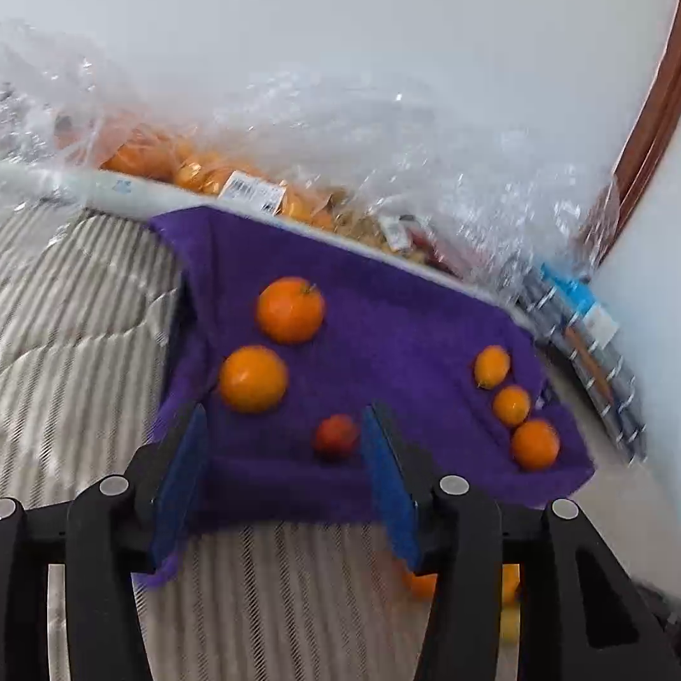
What depth direction, closer to the camera or farther from it, takes the purple towel @ (x=397, y=338) to the small red fruit @ (x=337, y=432)?
Answer:
closer
Taking the purple towel @ (x=397, y=338) as the reference point, is the large orange @ (x=291, y=306) to the right or to the left in the picture?
Answer:
left
Is the large orange @ (x=291, y=306) too wide for fingers limited to a 2 cm opening?
Answer:
yes
which way does the small red fruit @ (x=337, y=432) move in the image to get to the large orange @ (x=291, y=306), up or down?
Answer:
up
